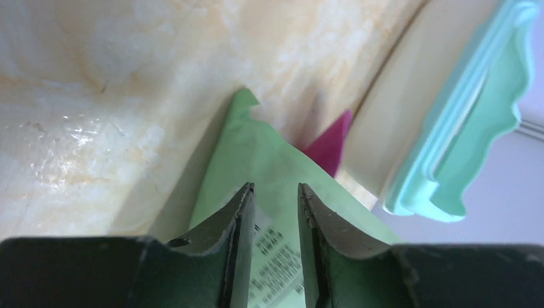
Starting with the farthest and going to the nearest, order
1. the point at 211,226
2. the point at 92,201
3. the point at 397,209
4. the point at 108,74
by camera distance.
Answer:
the point at 397,209, the point at 92,201, the point at 108,74, the point at 211,226

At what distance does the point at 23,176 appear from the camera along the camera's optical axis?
0.125 metres

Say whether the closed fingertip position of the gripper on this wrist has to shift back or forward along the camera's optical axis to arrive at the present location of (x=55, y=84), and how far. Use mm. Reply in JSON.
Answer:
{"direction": "back", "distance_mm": 32}

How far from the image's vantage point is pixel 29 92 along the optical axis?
0.112 m

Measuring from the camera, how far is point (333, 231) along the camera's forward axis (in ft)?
0.272

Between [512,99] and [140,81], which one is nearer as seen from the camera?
[140,81]

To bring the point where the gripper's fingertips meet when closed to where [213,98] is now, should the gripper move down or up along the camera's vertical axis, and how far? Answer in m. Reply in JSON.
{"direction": "up", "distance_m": 0.056}

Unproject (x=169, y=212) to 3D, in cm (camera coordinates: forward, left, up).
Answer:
(20.4, 7.9, -4.3)

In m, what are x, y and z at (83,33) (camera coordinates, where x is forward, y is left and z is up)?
(0.116, 0.081, 0.051)

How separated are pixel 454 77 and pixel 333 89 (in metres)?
0.126

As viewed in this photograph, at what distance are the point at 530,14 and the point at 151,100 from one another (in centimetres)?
40.7

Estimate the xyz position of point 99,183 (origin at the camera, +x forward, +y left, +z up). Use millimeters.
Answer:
(153, 99, -16)

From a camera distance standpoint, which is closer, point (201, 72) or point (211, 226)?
point (211, 226)

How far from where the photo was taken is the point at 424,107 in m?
0.302

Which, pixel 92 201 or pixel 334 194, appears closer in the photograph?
pixel 92 201

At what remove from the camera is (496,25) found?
287mm

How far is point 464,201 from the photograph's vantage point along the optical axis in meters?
0.806

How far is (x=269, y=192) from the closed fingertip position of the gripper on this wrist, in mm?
25

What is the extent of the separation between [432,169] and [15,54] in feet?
1.153

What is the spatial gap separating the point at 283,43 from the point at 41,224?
0.186m

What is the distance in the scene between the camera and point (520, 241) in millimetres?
729

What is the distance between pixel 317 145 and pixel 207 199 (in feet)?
0.414

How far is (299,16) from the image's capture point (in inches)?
8.18

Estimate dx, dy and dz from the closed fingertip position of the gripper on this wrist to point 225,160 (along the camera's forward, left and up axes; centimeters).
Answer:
(3.3, 3.4, 1.5)

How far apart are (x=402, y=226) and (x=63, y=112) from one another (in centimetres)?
92.8

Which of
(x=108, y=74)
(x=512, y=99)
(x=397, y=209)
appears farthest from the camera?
(x=512, y=99)

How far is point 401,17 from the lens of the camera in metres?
0.343
